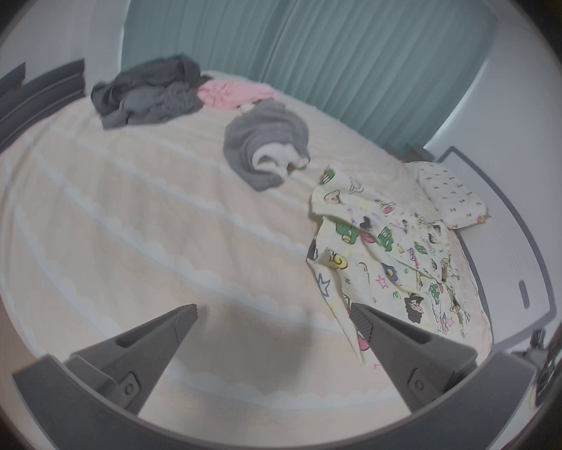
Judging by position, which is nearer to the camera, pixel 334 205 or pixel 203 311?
pixel 203 311

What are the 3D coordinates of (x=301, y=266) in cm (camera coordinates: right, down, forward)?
(2.3, 4.7, 18.0)

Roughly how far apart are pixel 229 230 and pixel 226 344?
11.0 centimetres

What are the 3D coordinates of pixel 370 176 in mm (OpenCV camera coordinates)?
(290, -155, 476)

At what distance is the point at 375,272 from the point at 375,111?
1604mm

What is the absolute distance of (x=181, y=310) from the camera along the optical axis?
7.2 cm

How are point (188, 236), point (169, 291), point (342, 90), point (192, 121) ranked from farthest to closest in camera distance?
point (342, 90) → point (192, 121) → point (188, 236) → point (169, 291)

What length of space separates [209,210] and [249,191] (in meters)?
0.07

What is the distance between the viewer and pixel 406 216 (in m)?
0.39

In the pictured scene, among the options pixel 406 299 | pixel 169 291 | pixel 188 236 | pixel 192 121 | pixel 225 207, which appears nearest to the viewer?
pixel 169 291

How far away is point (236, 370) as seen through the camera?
95 millimetres

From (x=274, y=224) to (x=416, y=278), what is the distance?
30.2 centimetres

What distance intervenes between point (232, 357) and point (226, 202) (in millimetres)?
163

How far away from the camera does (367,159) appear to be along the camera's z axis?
2.021 ft

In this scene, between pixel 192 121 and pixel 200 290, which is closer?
pixel 200 290

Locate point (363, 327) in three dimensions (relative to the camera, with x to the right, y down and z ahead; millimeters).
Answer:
(46, 56, 75)

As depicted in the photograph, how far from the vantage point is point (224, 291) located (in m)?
0.13

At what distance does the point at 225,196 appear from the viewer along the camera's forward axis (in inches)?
7.82

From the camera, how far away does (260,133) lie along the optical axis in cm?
21.0

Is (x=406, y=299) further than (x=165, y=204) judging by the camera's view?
Yes

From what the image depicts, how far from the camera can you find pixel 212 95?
0.36 m

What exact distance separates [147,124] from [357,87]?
1554 mm

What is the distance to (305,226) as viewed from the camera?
225 millimetres
